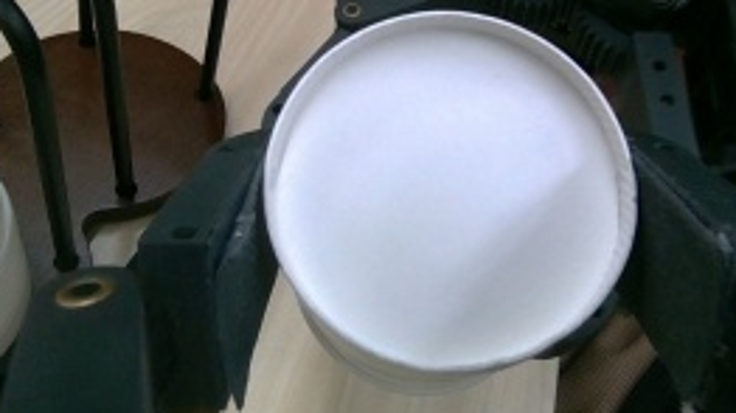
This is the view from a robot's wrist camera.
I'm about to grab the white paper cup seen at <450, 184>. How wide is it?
roughly 5 cm

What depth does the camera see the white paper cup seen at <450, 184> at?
roughly 8 cm

